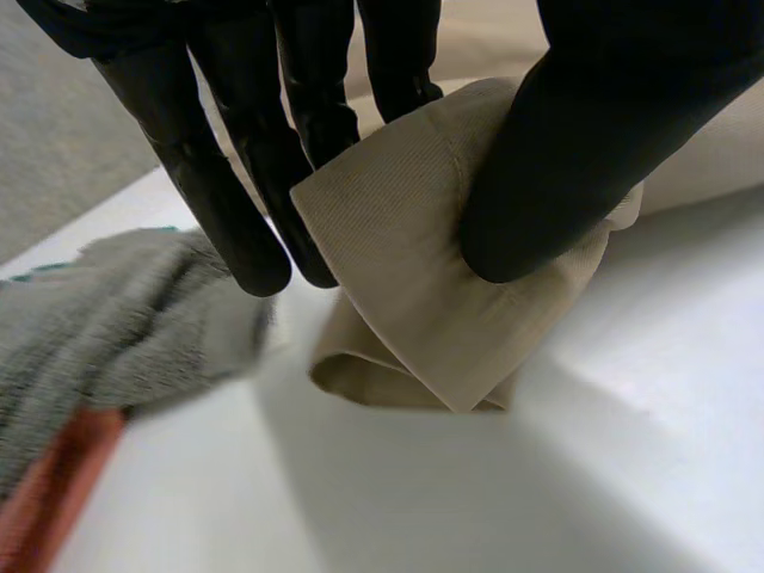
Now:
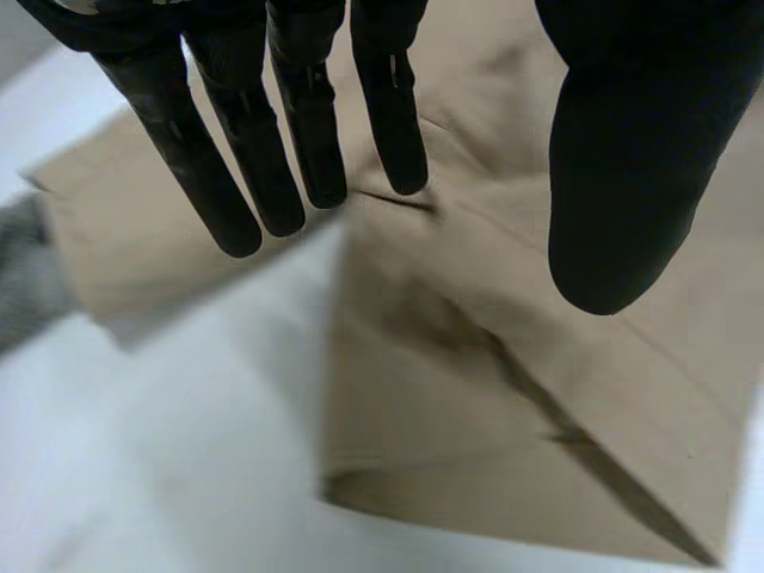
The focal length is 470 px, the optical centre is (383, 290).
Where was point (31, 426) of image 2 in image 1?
[155, 550]
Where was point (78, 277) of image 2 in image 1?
[260, 328]
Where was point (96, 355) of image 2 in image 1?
[265, 453]
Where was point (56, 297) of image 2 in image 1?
[229, 352]
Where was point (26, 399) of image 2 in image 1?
[159, 497]
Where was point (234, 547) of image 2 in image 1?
out of view
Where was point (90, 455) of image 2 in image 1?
out of view
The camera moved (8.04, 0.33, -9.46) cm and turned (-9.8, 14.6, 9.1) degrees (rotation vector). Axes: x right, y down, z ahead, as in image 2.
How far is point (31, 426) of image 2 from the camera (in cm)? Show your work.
In image 1: (155, 550)
Lens distortion: small
Corrected for the turn = (155, 550) rotated by (9.8, -14.6, -9.1) degrees = (58, 528)
Shift in y = 528 - 426 = 102 px
Pixels from centre = 528 - 290 = 238 px
Depth = (focal length * move down - pixels from centre * move ahead) / shift = (470 * 0.33 - 238 * (-9.46)) / 102 = (155.1 - (-2251.48)) / 102 = 2406.58 / 102 = 23.6 cm
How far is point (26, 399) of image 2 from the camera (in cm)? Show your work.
In image 1: (159, 497)
Lens distortion: small
Corrected for the turn = (159, 497) rotated by (9.8, -14.6, -9.1) degrees = (47, 476)
Shift in y = 476 - 399 = 77 px
Pixels from centre = 476 - 290 = 186 px
Depth = (focal length * move down - pixels from centre * move ahead) / shift = (470 * 0.33 - 186 * (-9.46)) / 77 = (155.1 - (-1759.56)) / 77 = 1914.66 / 77 = 24.9 cm
